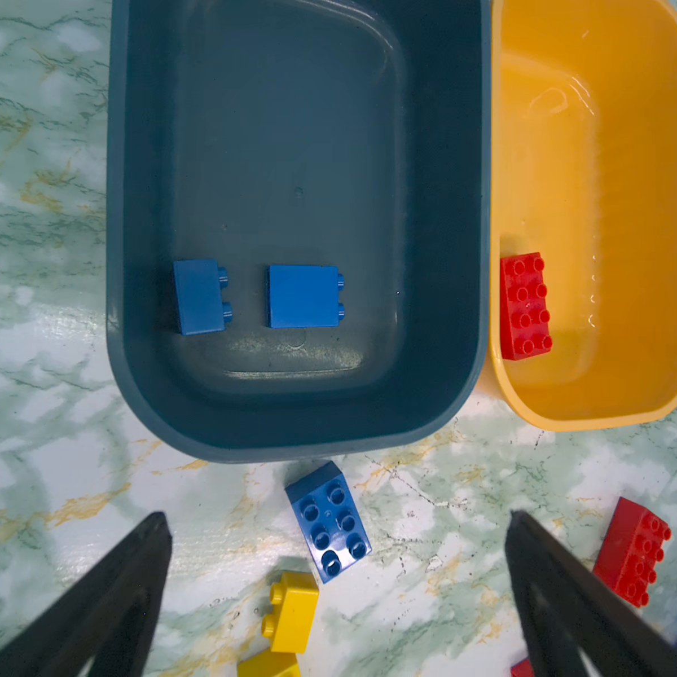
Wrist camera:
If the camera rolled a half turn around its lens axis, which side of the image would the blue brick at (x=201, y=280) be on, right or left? Right.
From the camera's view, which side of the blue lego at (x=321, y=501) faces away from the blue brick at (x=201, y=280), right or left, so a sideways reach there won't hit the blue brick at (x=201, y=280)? Right.
